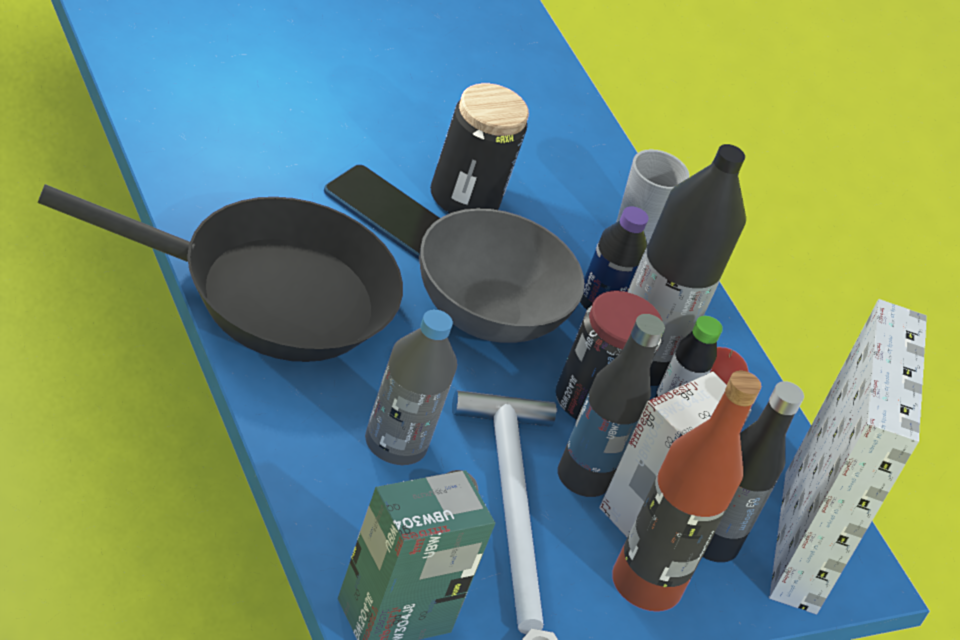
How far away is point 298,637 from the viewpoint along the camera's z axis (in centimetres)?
277.2

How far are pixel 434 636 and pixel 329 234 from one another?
54.9 cm

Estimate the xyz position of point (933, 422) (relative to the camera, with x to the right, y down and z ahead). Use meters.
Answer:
(0.733, 0.166, 3.411)

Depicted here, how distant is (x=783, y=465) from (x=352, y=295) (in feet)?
1.747

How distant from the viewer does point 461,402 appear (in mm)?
2258

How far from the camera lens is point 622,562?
7.028 feet

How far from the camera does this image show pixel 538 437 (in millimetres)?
2284

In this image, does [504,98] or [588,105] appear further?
[588,105]

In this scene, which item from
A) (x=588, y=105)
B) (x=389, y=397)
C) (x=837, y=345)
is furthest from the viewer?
(x=837, y=345)

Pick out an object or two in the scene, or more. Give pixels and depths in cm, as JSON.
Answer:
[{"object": "bowl", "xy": [499, 275], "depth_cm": 244.6}, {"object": "box", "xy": [415, 558], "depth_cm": 193.3}]

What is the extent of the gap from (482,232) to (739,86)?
5.335 ft

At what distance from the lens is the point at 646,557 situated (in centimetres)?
210.4

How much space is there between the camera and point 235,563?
2833 mm

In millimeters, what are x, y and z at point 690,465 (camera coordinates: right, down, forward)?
(202, 139, 2022)

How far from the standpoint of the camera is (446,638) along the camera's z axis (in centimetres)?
205.4

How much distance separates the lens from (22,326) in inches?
119.79

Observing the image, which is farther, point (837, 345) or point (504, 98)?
point (837, 345)

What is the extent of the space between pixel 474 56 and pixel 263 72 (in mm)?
299
